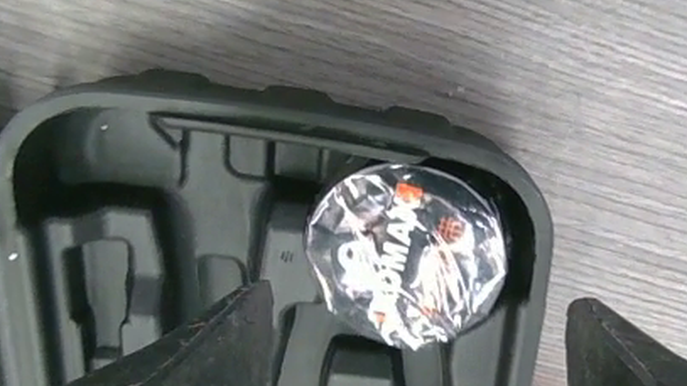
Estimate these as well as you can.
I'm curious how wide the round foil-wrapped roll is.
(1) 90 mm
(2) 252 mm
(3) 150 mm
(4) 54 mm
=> (4)
